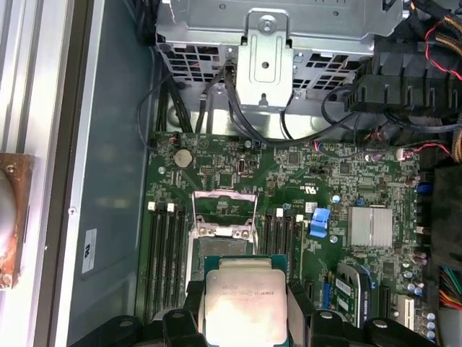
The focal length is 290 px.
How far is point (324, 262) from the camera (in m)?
0.311
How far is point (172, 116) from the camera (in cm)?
34.2
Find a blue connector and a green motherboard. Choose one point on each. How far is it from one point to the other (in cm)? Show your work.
Blue connector: at (318, 227), depth ~ 31.1 cm
Green motherboard: at (292, 181), depth ~ 31.9 cm
Gap in the image plane ~ 5.7 cm
Depth gap = 31.9 - 31.1 = 0.8 cm
Distance = sqrt(gap in the image plane**2 + depth gap**2) = sqrt(5.7**2 + 0.8**2) = 5.8 cm
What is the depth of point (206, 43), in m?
0.251
